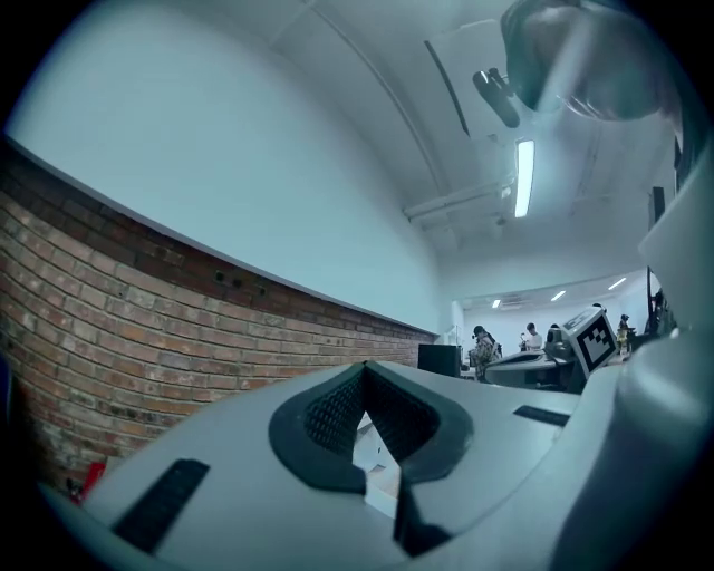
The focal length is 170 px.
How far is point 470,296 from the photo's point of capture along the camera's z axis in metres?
3.154

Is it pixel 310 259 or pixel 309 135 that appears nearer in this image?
pixel 310 259

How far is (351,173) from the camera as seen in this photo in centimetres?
125.1

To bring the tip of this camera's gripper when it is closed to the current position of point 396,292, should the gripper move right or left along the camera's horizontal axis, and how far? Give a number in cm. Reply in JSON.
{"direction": "right", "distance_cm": 34.1}

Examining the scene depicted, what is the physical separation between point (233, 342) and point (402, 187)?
2583 mm

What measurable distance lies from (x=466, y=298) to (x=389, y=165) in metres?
2.950

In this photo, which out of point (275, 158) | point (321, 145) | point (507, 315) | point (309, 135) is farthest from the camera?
point (507, 315)

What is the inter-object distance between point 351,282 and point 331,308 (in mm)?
211

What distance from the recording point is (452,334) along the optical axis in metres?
3.609

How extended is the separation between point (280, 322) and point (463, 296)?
357.4cm

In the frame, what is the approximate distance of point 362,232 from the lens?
123.6 centimetres

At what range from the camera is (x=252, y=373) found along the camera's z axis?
0.610m

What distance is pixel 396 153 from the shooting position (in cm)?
172.3

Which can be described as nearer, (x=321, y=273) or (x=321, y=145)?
(x=321, y=273)

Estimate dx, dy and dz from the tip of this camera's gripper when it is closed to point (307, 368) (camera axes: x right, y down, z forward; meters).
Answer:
(-0.298, 0.420, 0.732)

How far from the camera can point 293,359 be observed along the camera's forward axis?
788mm

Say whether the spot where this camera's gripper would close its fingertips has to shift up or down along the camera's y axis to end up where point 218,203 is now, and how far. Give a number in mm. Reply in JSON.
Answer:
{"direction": "up", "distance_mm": 344}

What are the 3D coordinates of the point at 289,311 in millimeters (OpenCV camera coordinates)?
(-363, 150, 818)

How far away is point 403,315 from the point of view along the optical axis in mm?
1656

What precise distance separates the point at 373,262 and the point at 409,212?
130.6 centimetres

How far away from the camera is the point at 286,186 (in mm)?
730

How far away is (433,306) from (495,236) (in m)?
2.209

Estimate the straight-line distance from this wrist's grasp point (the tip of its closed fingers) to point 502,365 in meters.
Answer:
0.208

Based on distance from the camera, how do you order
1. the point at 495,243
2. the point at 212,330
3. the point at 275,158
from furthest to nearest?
the point at 495,243 > the point at 275,158 > the point at 212,330

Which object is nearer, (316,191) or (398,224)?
(316,191)

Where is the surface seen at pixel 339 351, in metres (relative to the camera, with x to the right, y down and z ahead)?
(-0.136, 0.458, 1.059)

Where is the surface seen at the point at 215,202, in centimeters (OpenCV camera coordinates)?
(-52.5, -29.3, 46.7)
